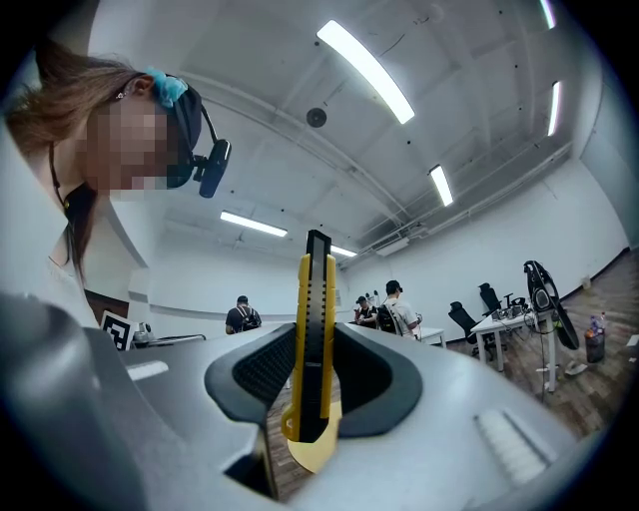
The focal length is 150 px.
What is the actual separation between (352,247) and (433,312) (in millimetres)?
2783

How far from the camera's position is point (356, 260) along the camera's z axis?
4815 mm

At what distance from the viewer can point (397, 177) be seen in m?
2.548

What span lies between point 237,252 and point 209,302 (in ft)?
4.145

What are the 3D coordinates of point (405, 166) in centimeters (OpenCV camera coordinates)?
(161.4, -152.8, 233.0)

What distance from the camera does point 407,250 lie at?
3.616 metres

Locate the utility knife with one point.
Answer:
[313,338]

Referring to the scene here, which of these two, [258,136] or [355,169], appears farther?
[355,169]

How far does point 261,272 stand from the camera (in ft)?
11.188

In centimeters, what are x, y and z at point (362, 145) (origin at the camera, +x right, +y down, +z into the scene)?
(68.9, -159.1, 198.3)

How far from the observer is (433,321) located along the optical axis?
2.773 m

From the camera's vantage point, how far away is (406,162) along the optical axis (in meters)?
2.259

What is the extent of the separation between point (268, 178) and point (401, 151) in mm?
2275

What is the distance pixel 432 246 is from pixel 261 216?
3981 millimetres

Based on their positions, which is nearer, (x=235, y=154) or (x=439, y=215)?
(x=235, y=154)

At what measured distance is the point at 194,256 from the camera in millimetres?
2580

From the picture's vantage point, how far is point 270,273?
3.550 m
